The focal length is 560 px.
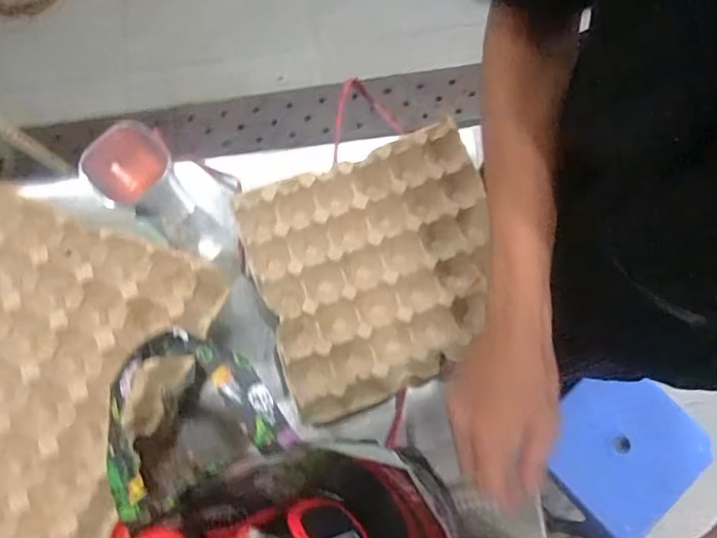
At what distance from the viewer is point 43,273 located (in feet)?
1.776

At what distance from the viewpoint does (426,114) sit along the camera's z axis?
162.1cm

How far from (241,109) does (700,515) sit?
1461 mm

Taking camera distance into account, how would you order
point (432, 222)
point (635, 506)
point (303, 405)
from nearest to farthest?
point (303, 405) < point (432, 222) < point (635, 506)

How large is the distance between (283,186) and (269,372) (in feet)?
0.762

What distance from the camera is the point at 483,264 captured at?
0.646m

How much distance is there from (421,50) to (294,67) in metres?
0.399

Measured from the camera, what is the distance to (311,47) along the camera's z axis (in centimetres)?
166.4

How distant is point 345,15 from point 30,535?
1.567 m

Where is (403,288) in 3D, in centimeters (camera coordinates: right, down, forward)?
(5.4, 2.3, 66.5)

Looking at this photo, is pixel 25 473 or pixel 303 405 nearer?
pixel 25 473

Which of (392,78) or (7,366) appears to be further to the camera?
(392,78)

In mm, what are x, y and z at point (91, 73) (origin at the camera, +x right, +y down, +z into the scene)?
(-831, -610, 1767)

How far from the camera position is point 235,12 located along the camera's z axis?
1.829m

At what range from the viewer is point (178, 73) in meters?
1.693

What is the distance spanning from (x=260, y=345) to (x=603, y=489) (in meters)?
0.696

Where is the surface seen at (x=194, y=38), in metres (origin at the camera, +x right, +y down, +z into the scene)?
(-0.531, -0.747, 1.827)

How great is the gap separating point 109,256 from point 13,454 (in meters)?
0.200

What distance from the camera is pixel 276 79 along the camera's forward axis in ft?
5.462

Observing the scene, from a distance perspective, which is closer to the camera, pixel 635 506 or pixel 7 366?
pixel 7 366

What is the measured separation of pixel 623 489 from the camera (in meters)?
0.991

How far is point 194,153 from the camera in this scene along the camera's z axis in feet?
5.226

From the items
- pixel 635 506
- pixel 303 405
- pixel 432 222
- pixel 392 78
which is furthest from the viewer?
pixel 392 78
